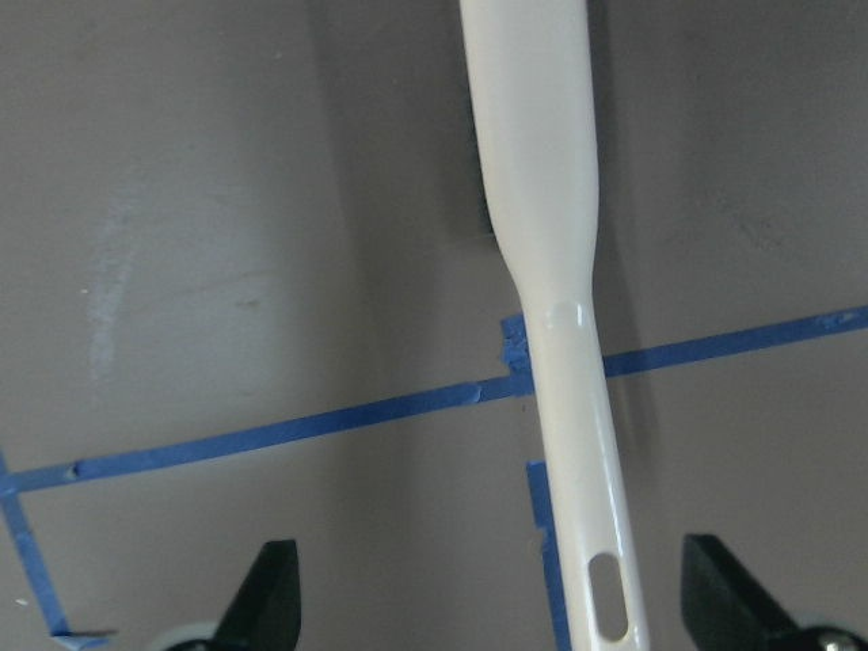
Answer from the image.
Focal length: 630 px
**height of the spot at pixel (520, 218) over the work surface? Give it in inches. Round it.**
It's 2 inches up.

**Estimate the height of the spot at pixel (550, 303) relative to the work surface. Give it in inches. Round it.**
Its height is 2 inches.

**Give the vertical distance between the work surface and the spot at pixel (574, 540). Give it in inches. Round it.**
It's 3 inches up.

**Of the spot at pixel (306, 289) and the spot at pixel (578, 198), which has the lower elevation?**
It's the spot at pixel (306, 289).

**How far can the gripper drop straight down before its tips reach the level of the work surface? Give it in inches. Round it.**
The drop is 5 inches.

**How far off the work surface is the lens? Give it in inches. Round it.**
It's 10 inches up.

